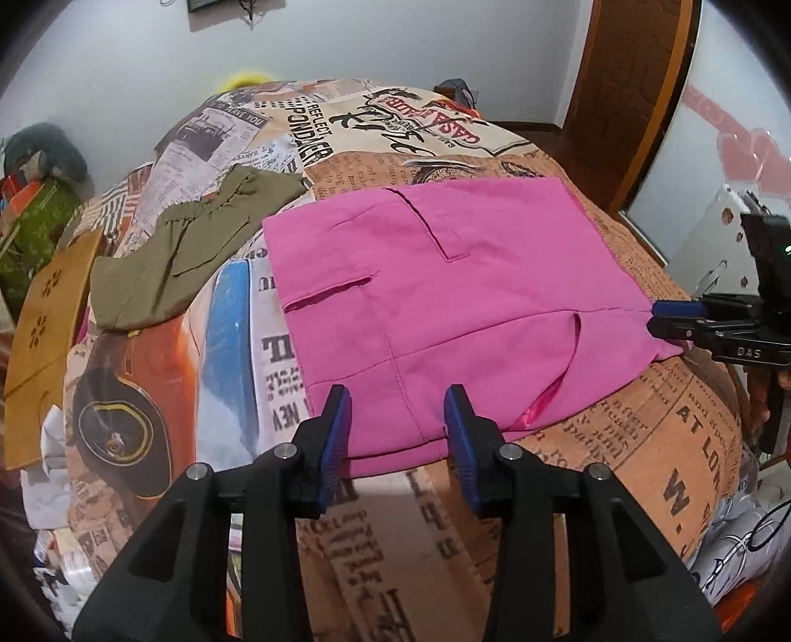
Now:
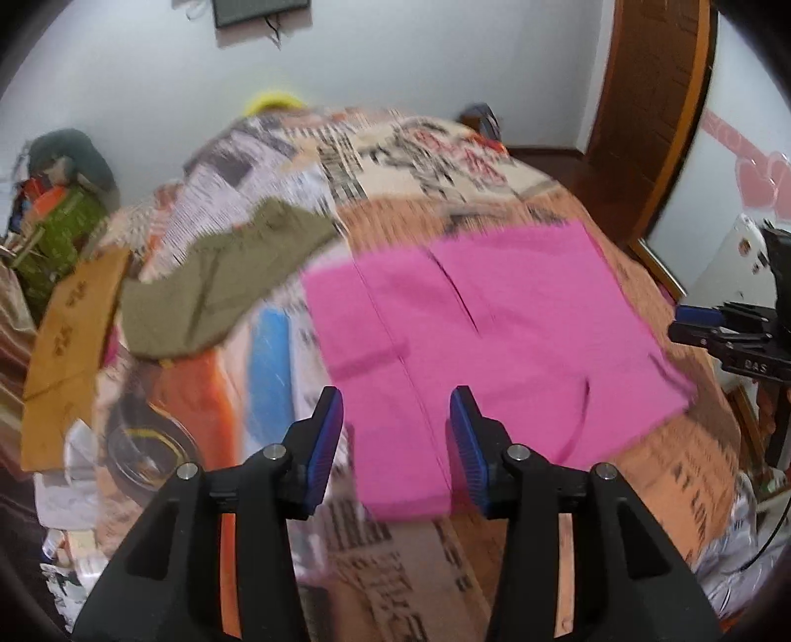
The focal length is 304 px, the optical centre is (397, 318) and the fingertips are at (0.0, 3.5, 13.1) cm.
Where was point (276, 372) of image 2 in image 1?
[235, 322]
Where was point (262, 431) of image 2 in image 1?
[218, 383]
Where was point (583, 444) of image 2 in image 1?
[574, 378]
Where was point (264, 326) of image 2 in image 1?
[226, 281]
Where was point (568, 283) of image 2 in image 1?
[546, 227]
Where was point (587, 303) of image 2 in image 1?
[567, 246]
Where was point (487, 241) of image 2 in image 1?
[458, 185]
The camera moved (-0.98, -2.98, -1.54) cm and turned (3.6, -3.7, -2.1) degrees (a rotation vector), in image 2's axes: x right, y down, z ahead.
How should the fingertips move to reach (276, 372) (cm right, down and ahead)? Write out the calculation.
In image 1: (235, 322)
Lens distortion: too large to triangulate
Estimated depth ≈ 19.9 cm
Right of the camera ≈ -8.5 cm
Down from the camera ≈ 3.8 cm
Offset = (right, down, depth) − fingertips = (-8.5, 3.8, 19.9) − (0.0, 3.5, 13.1) = (-8.5, 0.3, 6.8) cm
Between the fingers? no
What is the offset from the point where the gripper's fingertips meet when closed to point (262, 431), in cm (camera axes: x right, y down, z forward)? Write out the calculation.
In image 1: (218, 383)
Lens distortion: too large to triangulate
Estimated depth ≈ 17.2 cm
Right of the camera ≈ -8.7 cm
Down from the camera ≈ 7.3 cm
Offset = (right, down, depth) − fingertips = (-8.7, 7.3, 17.2) − (0.0, 3.5, 13.1) = (-8.7, 3.8, 4.1) cm
Between the fingers? no
